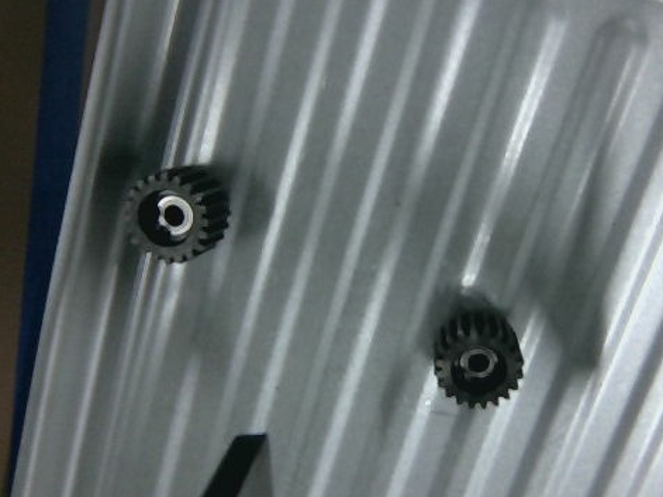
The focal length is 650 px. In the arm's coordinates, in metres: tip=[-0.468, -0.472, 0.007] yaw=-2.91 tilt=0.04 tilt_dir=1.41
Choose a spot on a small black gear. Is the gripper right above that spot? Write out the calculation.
Small black gear: pixel (178, 209)
Spot straight below the gripper: (462, 423)
Offset right in the image ≈ -0.066 m
Offset up in the image ≈ 0.059 m
Image right, in the arm's axes = (cos(yaw), sin(yaw)) = (cos(-2.91), sin(-2.91)) = (-0.973, -0.230)
Image up, in the arm's axes = (-sin(yaw), cos(yaw)) = (0.230, -0.973)
Move = offset right × image right + offset up × image up = -0.066 × (-0.973, -0.230) + 0.059 × (0.230, -0.973) = (0.078, -0.042) m
Target = tip + move = (-0.468, -0.472) + (0.078, -0.042) = (-0.390, -0.514) m
Length of the move = √(0.078² + (-0.042)²) = 0.089 m
Lined up (within 0.02 m)? 0.089 ≥ 0.02, so no
